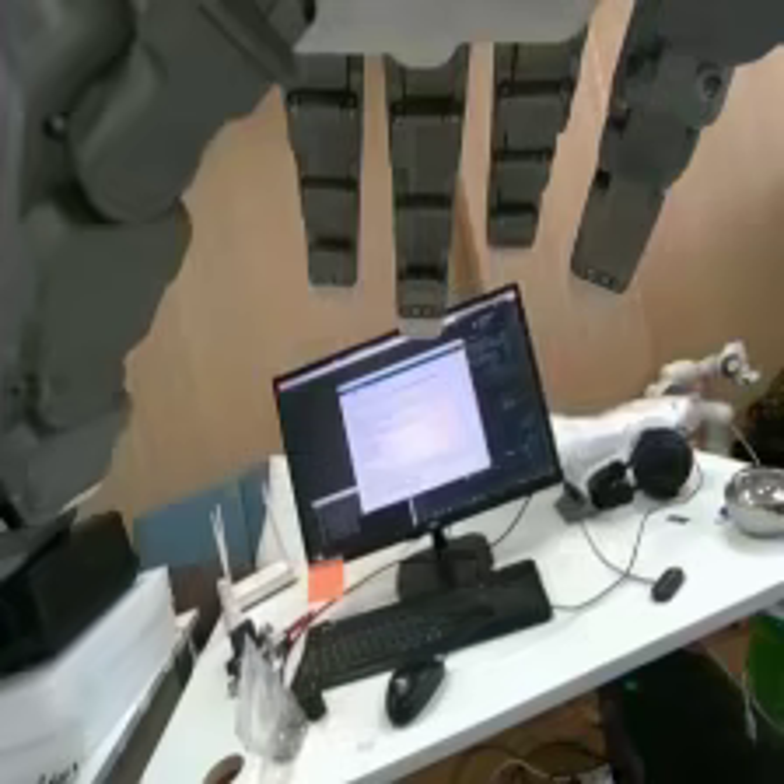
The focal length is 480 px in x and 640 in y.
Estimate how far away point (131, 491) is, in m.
2.521
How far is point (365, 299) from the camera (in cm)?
261.7
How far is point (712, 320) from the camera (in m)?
2.791
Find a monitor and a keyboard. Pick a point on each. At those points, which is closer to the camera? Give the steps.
Monitor: pixel (390, 439), depth ≈ 99.2 cm
Keyboard: pixel (509, 600), depth ≈ 81.0 cm
Comparison: 81.0 < 99.2
Closer to the camera: keyboard
